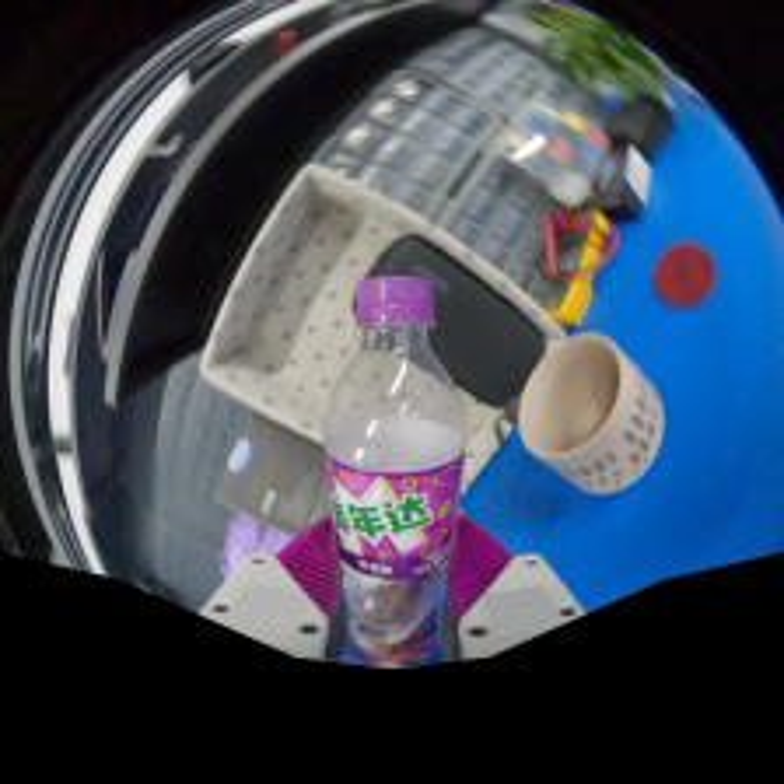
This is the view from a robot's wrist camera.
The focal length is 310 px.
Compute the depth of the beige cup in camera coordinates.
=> around 22.0 cm
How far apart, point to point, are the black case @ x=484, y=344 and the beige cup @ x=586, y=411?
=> around 12.8 cm
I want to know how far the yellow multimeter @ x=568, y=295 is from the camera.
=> around 29.0 cm
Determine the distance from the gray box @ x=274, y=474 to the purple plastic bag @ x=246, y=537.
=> around 13.7 cm
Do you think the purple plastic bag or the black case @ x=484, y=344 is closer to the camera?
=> the black case
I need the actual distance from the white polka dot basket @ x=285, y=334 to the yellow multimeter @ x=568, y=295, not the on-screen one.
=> around 33.6 cm
